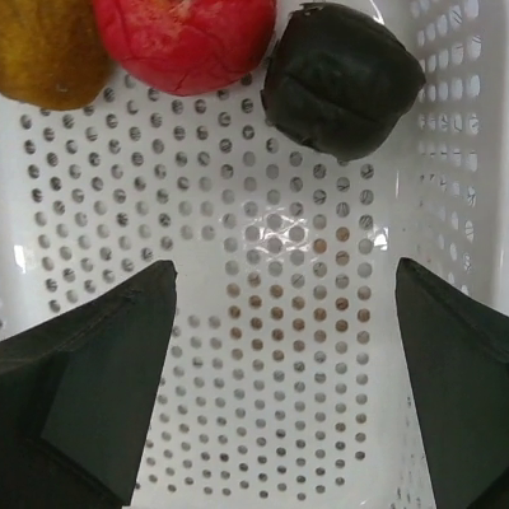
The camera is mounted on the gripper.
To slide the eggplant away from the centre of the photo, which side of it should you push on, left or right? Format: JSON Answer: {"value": "left"}
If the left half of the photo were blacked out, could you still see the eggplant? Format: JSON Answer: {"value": "yes"}
